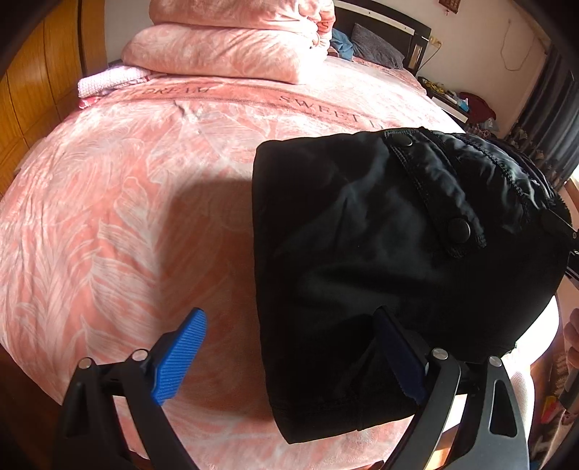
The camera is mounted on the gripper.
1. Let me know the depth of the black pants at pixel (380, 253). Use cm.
Approximately 11.9 cm.
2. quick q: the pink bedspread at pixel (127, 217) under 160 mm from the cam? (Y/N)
N
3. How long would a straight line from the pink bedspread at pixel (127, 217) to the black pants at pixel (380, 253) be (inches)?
The distance is about 10.2 in.
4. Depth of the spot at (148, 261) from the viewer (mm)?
Maybe 190 mm.
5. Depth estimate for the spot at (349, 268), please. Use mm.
It's roughly 116 mm from the lens.
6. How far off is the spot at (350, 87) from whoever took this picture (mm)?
580 mm or so.
